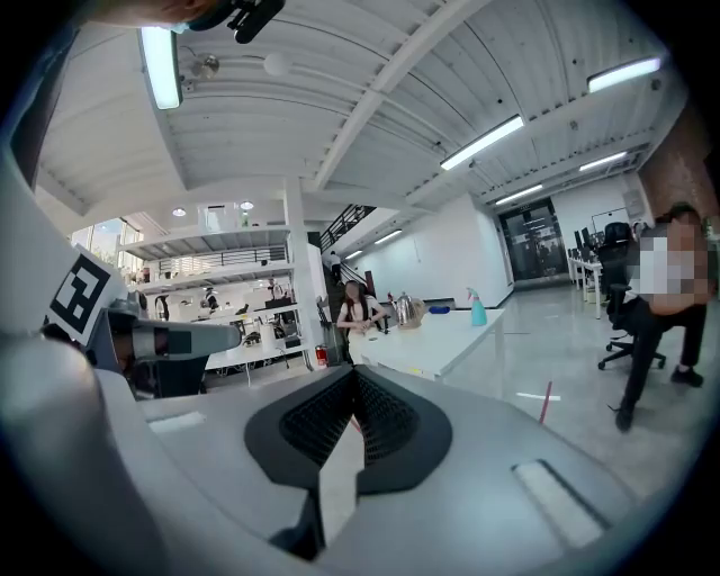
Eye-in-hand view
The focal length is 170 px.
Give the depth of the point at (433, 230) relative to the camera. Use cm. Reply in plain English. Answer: Along the camera's viewing axis, the point at (433, 230) is 428.2 centimetres out.
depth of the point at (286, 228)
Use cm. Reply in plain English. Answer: Seen from the camera, the point at (286, 228) lies at a depth of 168.5 centimetres.
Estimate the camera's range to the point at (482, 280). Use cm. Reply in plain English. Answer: Looking through the camera, the point at (482, 280) is about 342.9 centimetres away.
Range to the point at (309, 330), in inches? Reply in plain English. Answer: Looking through the camera, the point at (309, 330) is about 67.7 inches away.
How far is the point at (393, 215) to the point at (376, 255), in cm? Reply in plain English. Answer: As the crow flies, the point at (393, 215) to the point at (376, 255) is 248.5 centimetres.
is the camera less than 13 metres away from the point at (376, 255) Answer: yep
